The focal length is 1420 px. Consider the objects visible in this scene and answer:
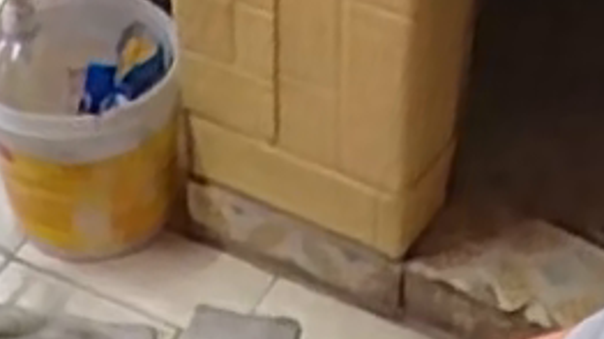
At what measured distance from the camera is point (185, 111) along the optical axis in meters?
1.271

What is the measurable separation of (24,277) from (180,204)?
0.163 metres

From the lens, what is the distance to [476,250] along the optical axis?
1.241 meters

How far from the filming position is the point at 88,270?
4.393ft

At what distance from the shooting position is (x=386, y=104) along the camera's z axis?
114.3cm

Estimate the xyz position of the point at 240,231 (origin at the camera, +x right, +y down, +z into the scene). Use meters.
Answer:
(-0.058, 0.059, 1.347)

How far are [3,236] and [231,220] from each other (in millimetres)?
225

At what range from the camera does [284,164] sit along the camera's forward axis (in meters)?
1.245

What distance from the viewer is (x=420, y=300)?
1244 mm

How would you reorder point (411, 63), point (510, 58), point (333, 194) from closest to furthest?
point (411, 63) < point (333, 194) < point (510, 58)

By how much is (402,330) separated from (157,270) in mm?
247

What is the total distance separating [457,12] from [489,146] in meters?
0.305

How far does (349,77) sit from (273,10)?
0.081m

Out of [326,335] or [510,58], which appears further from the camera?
[510,58]

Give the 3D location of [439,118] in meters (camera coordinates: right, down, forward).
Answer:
(0.113, -0.042, 1.174)

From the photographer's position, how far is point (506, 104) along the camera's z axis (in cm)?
146.4

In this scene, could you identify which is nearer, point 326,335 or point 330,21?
point 330,21

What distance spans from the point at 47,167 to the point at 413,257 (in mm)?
332

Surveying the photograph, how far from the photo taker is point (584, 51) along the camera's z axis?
1.551 m

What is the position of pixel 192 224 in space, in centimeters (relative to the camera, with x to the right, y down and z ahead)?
(-10.6, 5.3, 137.2)

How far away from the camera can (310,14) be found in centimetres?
113.2

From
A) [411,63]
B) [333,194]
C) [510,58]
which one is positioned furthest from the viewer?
[510,58]
